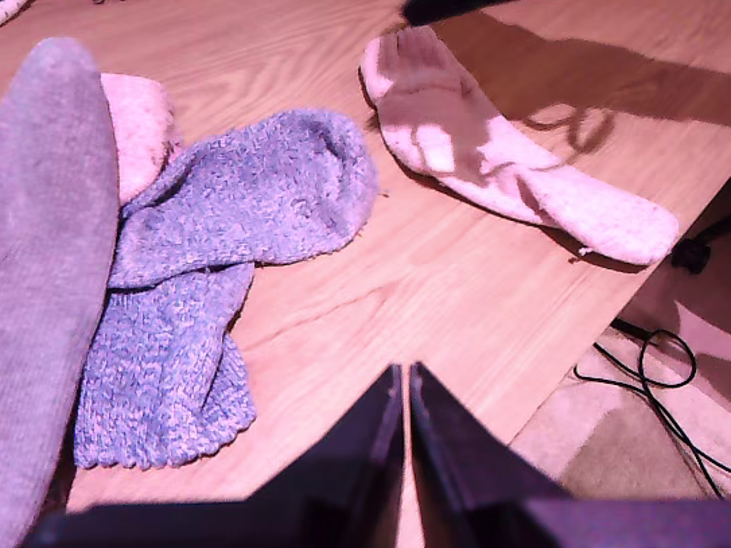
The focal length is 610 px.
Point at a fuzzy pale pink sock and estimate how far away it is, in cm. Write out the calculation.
Location: (446, 131)
Endpoints: (363, 55), (633, 263)
Span in the image = sqrt((633 - 363)**2 + (263 - 55)**2) = 341 px
Real span ~ 22.3 cm
Depth = focal length * real span / span in the image = 610 * 22.3 / 341 = 39.9 cm
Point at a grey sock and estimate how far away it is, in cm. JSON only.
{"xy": [277, 189], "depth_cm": 35.2}
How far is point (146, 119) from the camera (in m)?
0.316
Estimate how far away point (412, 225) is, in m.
0.357
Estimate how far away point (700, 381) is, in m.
1.245
